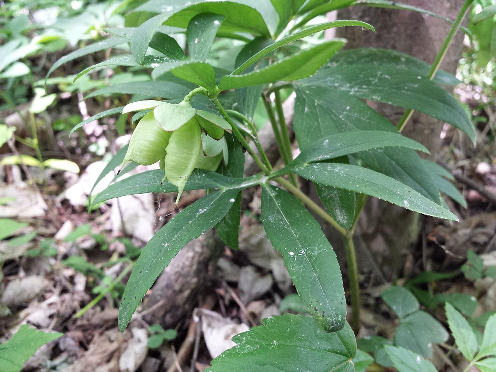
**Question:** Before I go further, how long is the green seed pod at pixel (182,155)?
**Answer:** 2.9 centimeters.

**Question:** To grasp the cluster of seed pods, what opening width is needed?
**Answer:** 3.5 centimeters.

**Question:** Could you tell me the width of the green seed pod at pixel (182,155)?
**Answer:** 1.1 centimeters.

